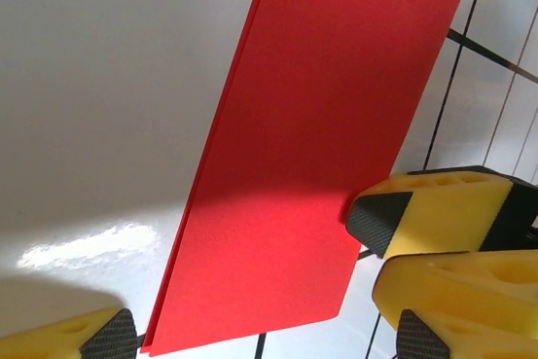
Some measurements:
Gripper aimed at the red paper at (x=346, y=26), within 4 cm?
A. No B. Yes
A
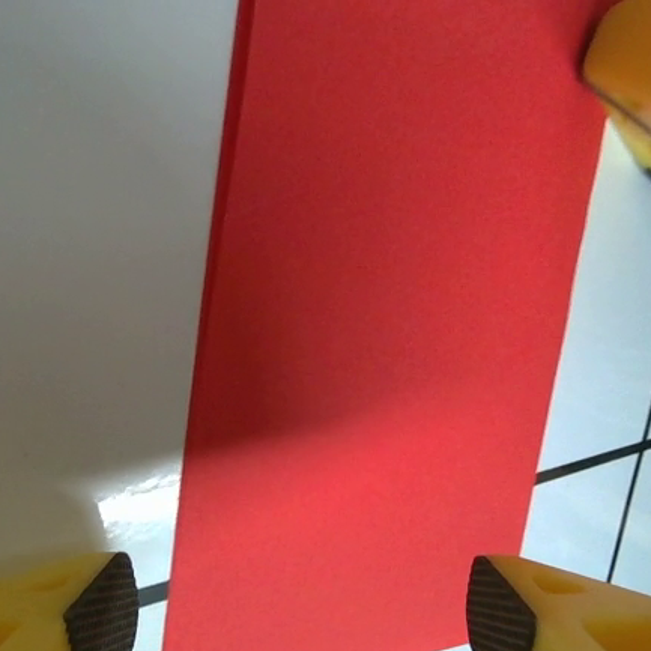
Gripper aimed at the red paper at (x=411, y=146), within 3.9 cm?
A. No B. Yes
A
